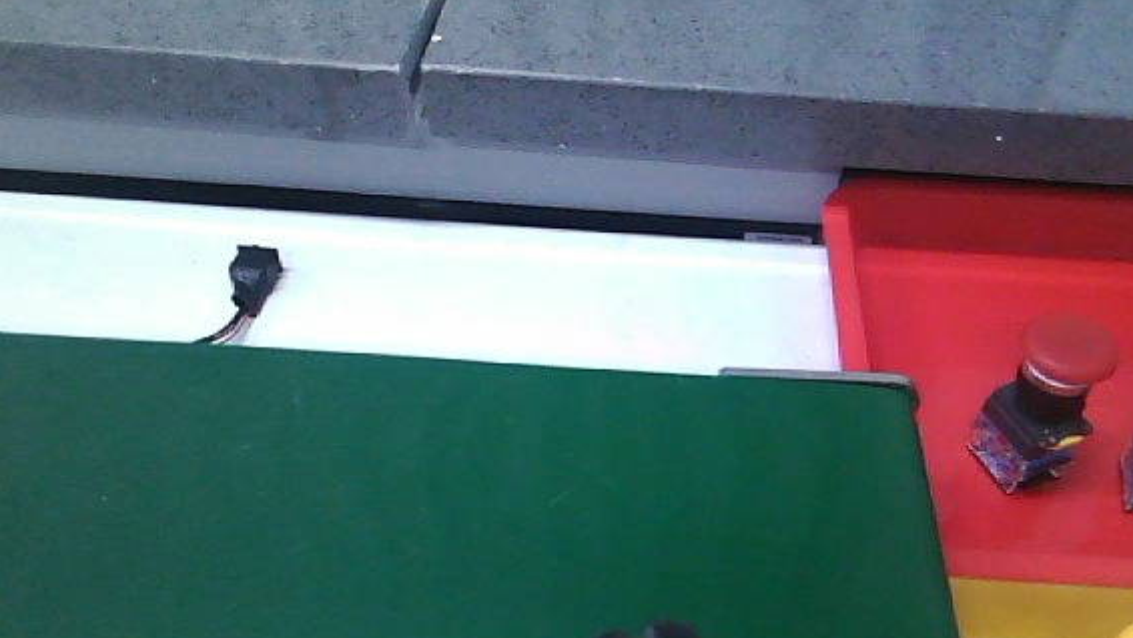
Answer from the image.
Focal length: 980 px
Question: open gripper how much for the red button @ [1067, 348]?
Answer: Just about 3.6 centimeters.

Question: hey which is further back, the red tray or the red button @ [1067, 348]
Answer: The red tray lies farther out.

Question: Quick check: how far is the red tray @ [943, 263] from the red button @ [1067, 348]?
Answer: That's roughly 16.0 centimeters.

